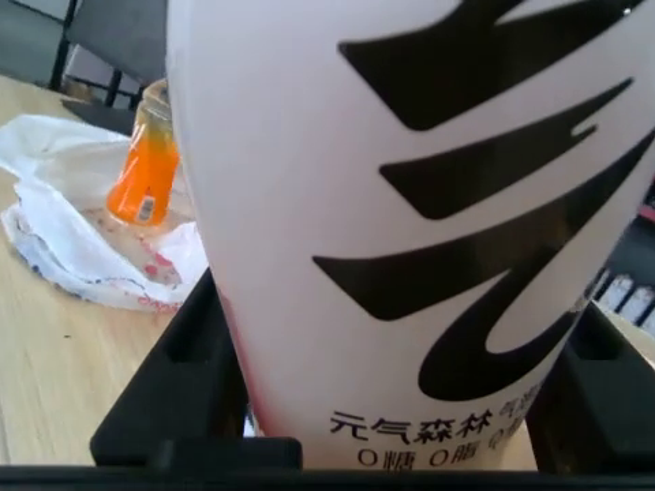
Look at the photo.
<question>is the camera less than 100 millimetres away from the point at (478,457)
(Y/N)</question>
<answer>Y</answer>
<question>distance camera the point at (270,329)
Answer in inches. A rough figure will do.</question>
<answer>~3 inches</answer>
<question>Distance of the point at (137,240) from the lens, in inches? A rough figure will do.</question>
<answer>~22 inches</answer>
